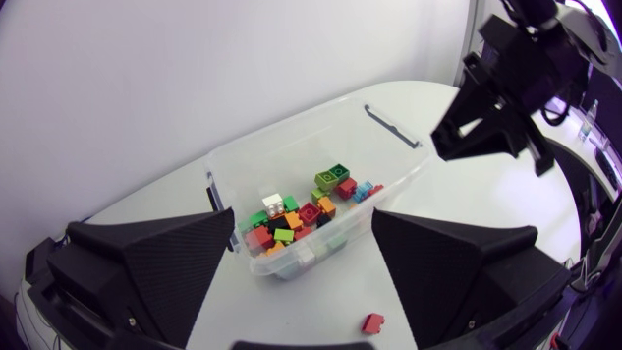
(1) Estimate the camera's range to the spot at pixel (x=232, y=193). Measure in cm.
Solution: 34 centimetres.
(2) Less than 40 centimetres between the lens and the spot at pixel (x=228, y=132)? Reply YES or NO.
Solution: NO.
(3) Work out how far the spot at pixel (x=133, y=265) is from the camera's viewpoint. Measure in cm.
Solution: 4 centimetres.
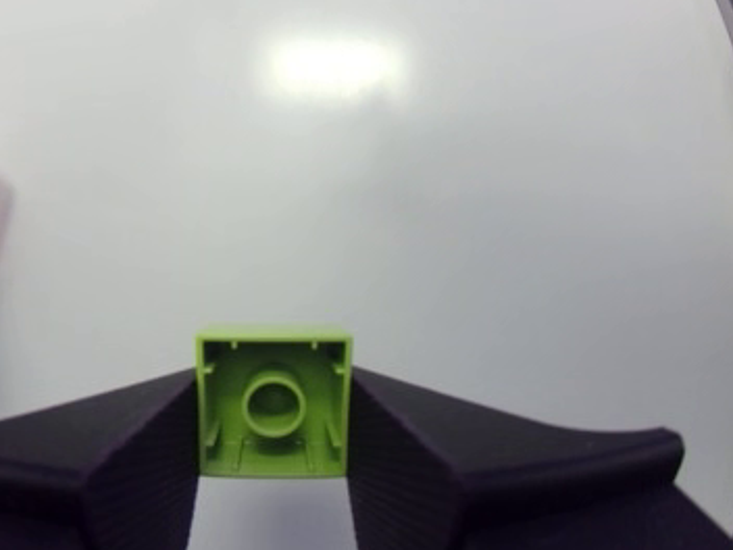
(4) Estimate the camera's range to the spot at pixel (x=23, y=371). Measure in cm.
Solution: 19 centimetres.
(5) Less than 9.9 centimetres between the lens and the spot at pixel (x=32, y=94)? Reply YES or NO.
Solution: NO.
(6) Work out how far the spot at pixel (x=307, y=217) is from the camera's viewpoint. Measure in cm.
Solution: 21 centimetres.
